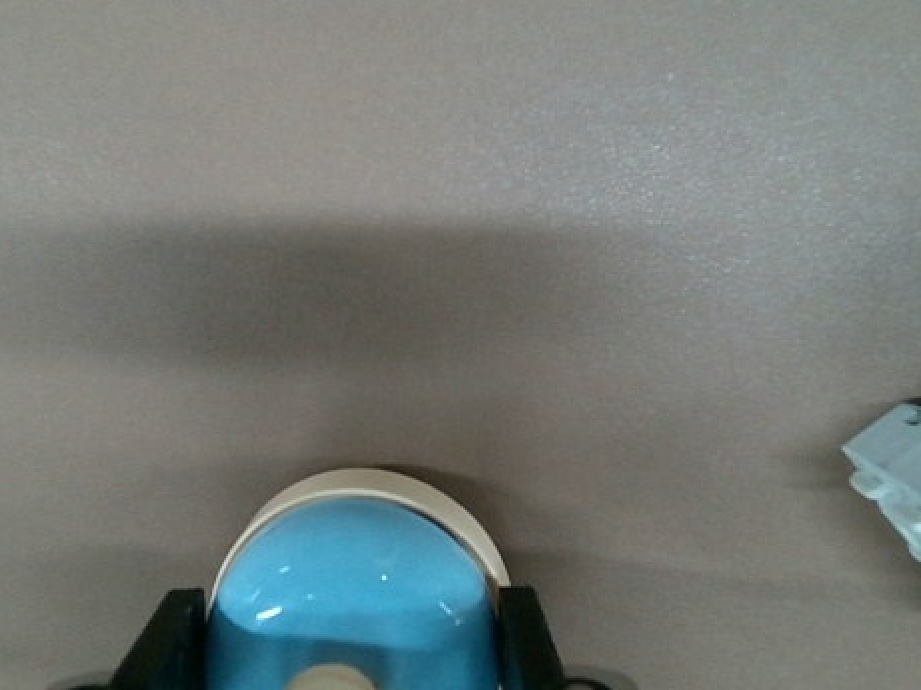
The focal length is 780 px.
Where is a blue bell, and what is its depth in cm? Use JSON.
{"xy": [349, 669], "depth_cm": 13.1}
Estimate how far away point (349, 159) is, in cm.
16.4
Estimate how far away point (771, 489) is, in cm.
16.1
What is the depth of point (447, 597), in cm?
14.0
